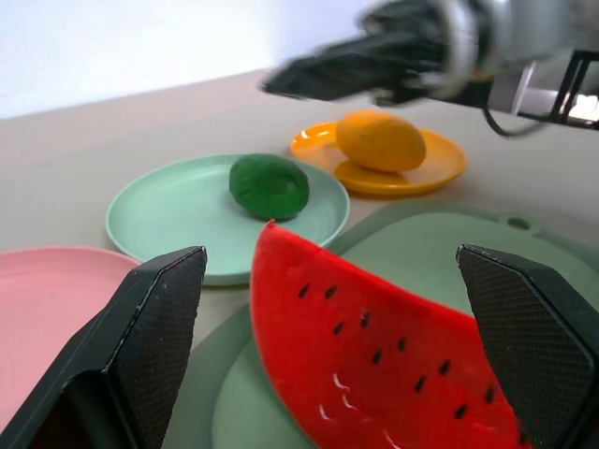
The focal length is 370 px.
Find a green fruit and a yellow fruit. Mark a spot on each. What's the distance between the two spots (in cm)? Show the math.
Green fruit: pixel (269, 186), depth ≈ 30.1 cm
Yellow fruit: pixel (381, 142), depth ≈ 35.7 cm
Gap across the image ≈ 11.5 cm
Depth gap = 35.7 - 30.1 = 5.6 cm
Distance = √(gap across the image² + depth gap²) = √(11.5² + 5.6²) = 12.8 cm
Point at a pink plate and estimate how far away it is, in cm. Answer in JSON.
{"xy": [52, 287], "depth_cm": 23.6}
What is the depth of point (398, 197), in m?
0.35
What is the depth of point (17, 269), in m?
0.24
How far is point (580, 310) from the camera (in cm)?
6.5
